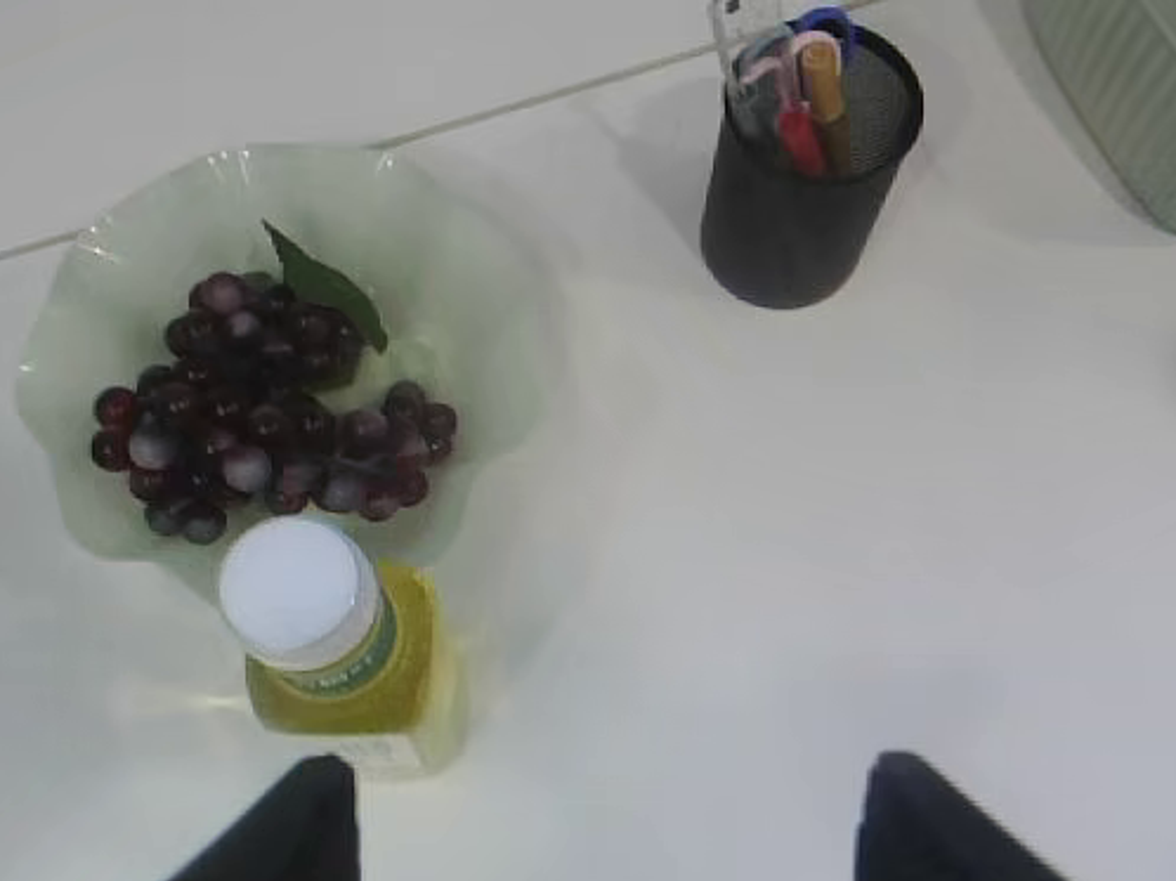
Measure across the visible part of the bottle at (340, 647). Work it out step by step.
True span ≈ 6.2 cm
Edge pixels: (248, 677), (439, 617)
Span in pixels = sqrt((439 - 248)^2 + (677 - 617)^2) = 200 px
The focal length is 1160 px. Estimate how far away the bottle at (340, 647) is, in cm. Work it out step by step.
Distance from the camera = focal length * true span / span in pixels = 1160 * 6.2 / 200 = 36.0 cm
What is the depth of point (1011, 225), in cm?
58.1
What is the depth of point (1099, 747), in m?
0.50
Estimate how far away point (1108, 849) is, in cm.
48.8
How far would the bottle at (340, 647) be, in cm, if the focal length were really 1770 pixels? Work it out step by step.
Distance from the camera = focal length * true span / span in pixels = 1770 * 6.2 / 200 = 54.9 cm
